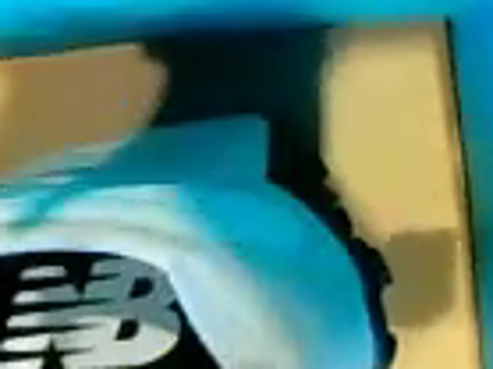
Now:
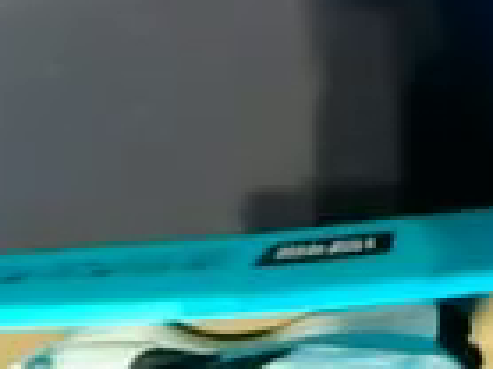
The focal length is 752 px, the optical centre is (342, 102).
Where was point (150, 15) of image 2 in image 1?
out of view
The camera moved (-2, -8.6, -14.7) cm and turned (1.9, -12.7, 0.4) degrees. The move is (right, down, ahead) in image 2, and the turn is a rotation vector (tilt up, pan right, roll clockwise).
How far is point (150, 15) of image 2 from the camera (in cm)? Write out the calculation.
Same point in image 1: out of view, so can't triangulate
Depth ≈ 39.7 cm
